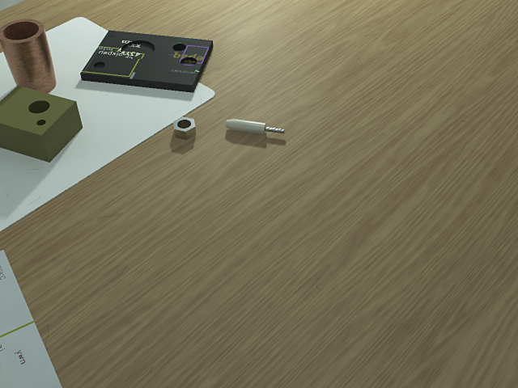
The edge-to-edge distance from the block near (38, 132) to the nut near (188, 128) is 85 mm.
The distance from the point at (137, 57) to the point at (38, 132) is 165 mm.
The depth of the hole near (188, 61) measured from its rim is 4 mm.
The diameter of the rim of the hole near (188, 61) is 17 mm.
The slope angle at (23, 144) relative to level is 90 deg.
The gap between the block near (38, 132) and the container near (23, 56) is 22 mm.
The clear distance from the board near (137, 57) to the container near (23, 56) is 24 mm.
